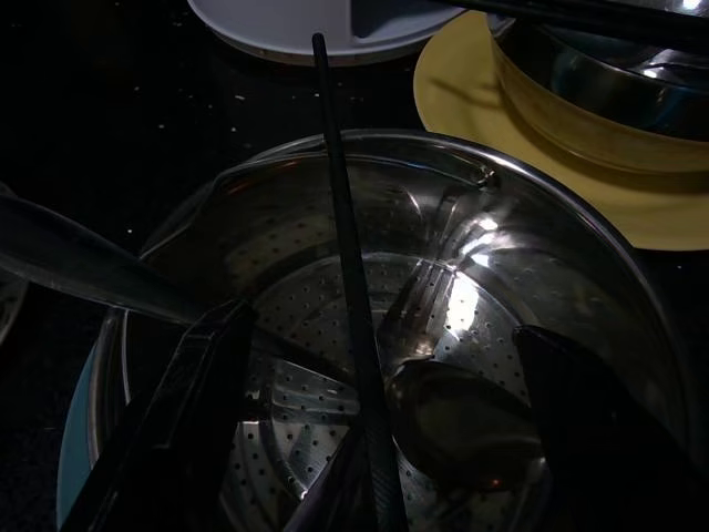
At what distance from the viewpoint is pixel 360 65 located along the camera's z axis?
315 mm

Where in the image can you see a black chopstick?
(349, 289)

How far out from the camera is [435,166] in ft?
0.562

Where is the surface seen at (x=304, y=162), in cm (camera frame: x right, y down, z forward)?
(-1.9, -3.5, 16.8)

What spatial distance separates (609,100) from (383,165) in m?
0.107

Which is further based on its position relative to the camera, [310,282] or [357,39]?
[357,39]

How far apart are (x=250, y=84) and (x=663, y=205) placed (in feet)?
0.864

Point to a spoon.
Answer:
[454,421]

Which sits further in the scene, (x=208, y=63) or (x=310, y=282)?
(x=208, y=63)

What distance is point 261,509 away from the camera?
0.159 meters

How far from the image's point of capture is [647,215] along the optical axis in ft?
0.745

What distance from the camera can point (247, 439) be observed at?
0.566ft

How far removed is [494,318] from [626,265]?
0.060 metres

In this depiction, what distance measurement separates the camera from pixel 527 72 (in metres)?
0.213

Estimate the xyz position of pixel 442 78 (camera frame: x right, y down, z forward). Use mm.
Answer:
(55, -112, 283)

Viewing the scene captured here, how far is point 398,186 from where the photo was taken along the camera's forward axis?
17.9 cm

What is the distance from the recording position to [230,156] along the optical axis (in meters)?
0.276

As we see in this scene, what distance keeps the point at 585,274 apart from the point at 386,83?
0.207 m
